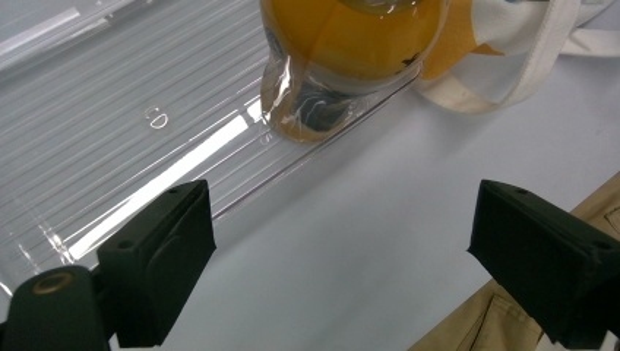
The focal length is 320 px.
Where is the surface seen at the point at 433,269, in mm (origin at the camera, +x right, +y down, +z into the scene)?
(91, 69, 230)

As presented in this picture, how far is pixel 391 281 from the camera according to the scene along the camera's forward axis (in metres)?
0.22

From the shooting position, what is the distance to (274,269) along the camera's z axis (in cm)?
21.1

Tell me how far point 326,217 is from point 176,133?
114 millimetres

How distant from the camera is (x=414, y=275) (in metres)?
0.23

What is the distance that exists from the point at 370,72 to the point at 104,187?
7.21 inches

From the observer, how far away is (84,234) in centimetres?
19.3

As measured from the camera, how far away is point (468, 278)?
9.23 inches

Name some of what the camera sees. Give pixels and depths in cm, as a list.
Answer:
- orange bottle (351, 59): 8.9 cm
- bag (505, 51): 19.2 cm

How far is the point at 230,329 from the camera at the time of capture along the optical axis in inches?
8.06

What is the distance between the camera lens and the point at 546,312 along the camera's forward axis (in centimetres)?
7.1

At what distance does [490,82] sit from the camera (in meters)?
0.24

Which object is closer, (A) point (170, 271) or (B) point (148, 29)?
(A) point (170, 271)

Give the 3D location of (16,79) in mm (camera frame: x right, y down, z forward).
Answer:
(-179, -58, 192)

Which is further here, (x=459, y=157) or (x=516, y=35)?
(x=459, y=157)

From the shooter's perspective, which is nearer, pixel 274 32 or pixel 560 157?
pixel 274 32

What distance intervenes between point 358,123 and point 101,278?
0.19 metres

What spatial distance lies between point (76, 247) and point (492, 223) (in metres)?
0.22
